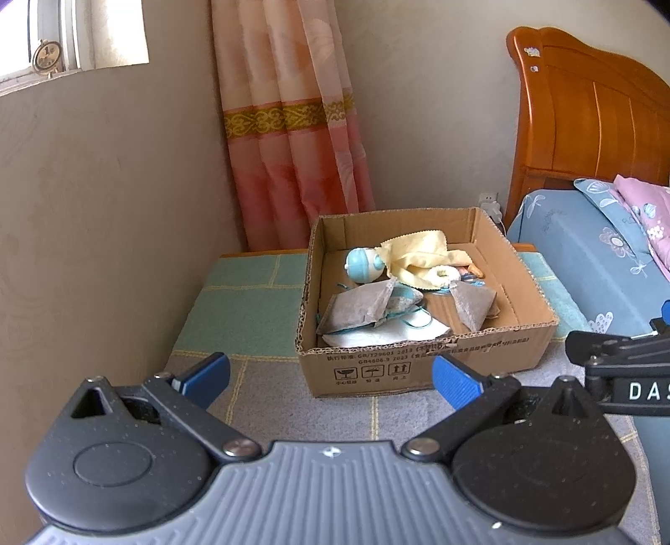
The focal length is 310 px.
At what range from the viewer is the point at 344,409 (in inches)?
11.35

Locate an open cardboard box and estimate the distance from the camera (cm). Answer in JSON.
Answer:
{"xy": [423, 365], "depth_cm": 26.7}

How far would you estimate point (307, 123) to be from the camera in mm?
624

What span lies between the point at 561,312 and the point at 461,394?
35.7 cm

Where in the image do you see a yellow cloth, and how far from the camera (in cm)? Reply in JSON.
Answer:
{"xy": [419, 260], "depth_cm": 40.2}

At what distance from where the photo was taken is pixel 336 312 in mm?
342

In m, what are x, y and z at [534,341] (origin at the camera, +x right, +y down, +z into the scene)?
(0.195, 0.057, 0.251)

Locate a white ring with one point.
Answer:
(446, 275)

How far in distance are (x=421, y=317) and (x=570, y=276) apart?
2.211 feet

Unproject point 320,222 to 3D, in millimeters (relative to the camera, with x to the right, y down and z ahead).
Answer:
(-16, -85, 441)

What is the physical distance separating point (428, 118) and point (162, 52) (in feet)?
2.94

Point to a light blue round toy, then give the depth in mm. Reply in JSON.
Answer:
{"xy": [362, 264], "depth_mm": 381}

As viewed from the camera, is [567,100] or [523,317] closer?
[523,317]

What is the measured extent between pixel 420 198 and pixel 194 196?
0.89 m

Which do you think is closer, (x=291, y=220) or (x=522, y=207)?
(x=291, y=220)

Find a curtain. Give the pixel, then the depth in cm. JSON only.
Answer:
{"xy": [289, 126], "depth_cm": 62.0}

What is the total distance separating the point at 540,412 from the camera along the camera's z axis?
6.5 cm

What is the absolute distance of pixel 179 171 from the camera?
44.5 cm

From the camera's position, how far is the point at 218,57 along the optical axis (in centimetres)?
52.2

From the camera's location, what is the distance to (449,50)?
2.620 feet

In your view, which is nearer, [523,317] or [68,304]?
[68,304]

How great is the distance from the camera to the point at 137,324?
1.065 feet
